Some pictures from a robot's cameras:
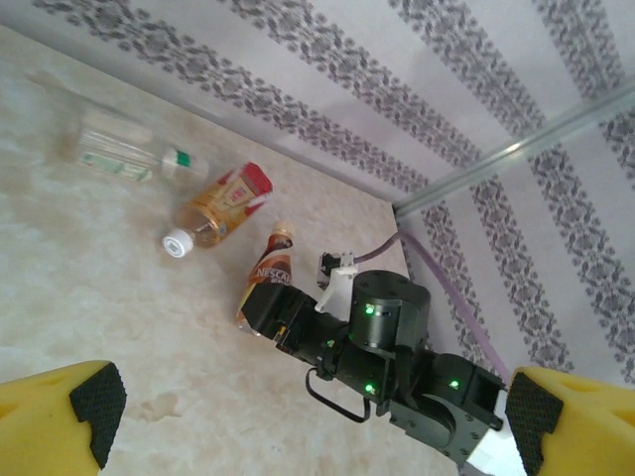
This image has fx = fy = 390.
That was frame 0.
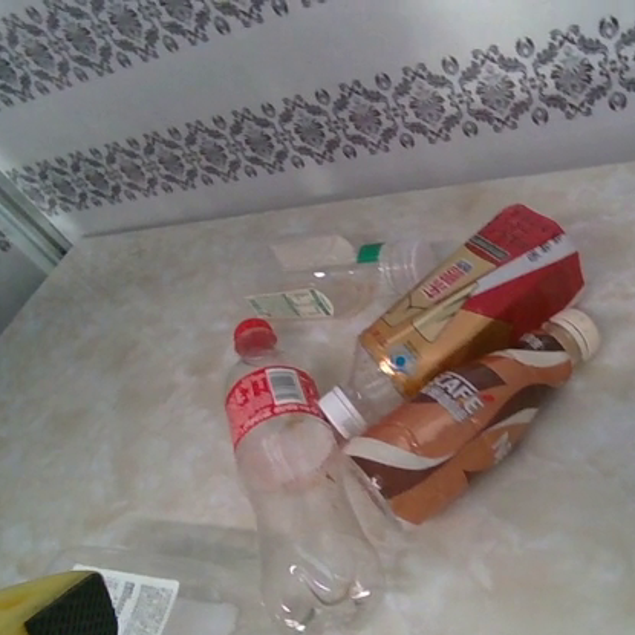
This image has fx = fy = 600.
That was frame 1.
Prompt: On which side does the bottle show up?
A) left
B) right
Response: B

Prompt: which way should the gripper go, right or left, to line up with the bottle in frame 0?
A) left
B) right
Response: A

